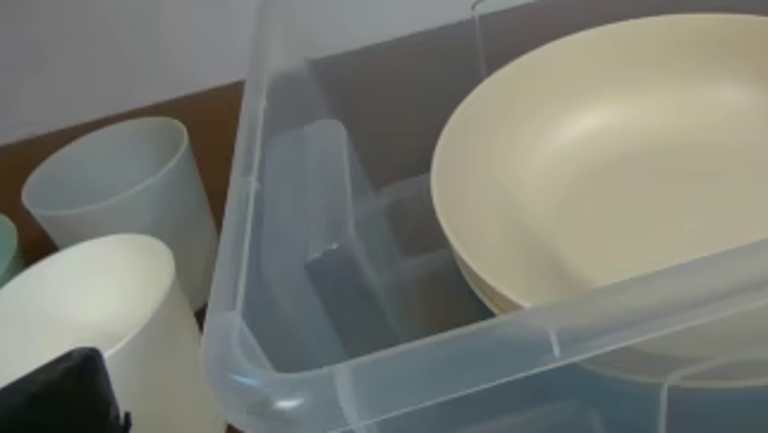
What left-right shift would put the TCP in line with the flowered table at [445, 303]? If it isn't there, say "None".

None

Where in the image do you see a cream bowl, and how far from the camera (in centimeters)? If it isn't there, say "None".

[711, 180], 35.5 centimeters

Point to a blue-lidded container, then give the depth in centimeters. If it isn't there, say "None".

None

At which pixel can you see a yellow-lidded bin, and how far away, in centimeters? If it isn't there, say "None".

None

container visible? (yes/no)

Yes.

